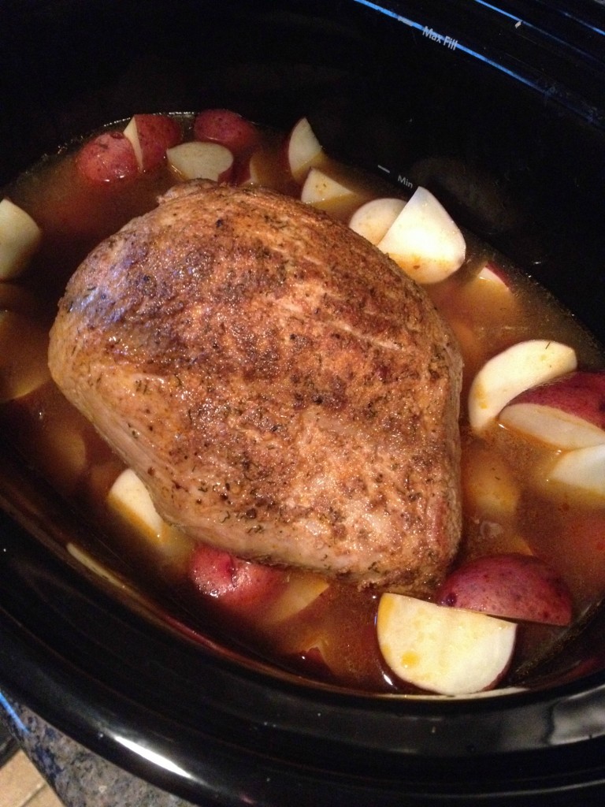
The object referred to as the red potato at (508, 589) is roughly 5.0 cm long.
